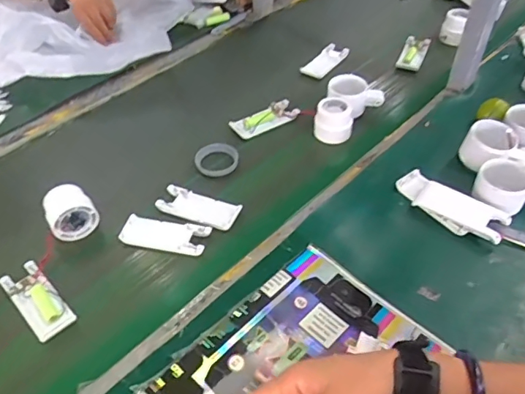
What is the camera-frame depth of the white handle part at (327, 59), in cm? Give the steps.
Opposite edges: (311, 77), (346, 47)
Real size parallel to the image plane ≈ 8.3 cm
Size in the image = √((346 − 311)² + (77 − 47)²) = 46 px
Focal length ≈ 480 px
Depth = focal length × real size ÷ size in the image = 480 × 8.3 ÷ 46 = 86.6 cm
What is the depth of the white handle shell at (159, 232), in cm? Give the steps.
Opposite edges: (119, 232), (205, 247)
Real size parallel to the image plane ≈ 10.6 cm
Size in the image = √((205 − 119)² + (247 − 232)²) = 87 px
Depth = focal length × real size ÷ size in the image = 480 × 10.6 ÷ 87 = 58.5 cm
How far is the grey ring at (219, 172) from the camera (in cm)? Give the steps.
Opposite edges: (194, 160), (239, 160)
Real size parallel to the image plane ≈ 6.4 cm
Size in the image = 239 − 194 = 45 px
Depth = focal length × real size ÷ size in the image = 480 × 6.4 ÷ 45 = 68.3 cm
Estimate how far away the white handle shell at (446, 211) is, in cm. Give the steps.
Opposite edges: (395, 183), (501, 236)
Real size parallel to the image plane ≈ 14.5 cm
Size in the image = √((501 − 395)² + (236 − 183)²) = 119 px
Depth = focal length × real size ÷ size in the image = 480 × 14.5 ÷ 119 = 58.5 cm
